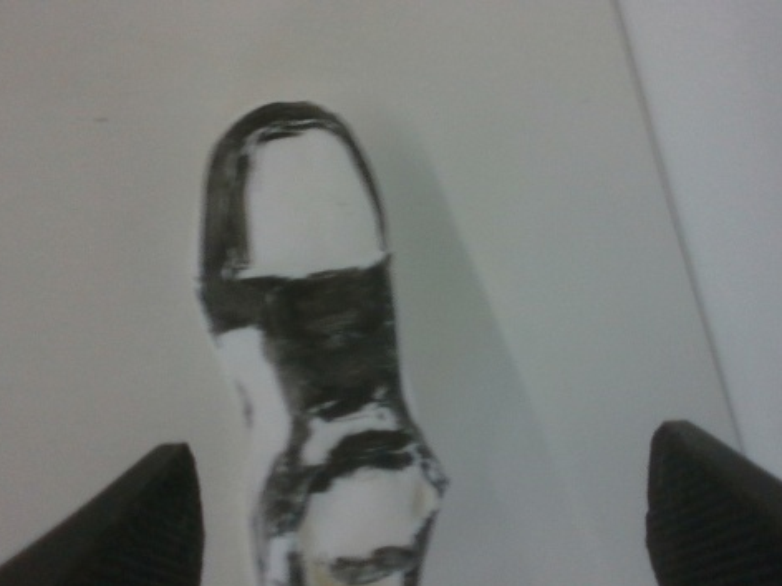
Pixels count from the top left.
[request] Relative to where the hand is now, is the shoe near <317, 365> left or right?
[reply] Left
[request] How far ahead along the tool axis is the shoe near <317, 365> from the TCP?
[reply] ~71 mm
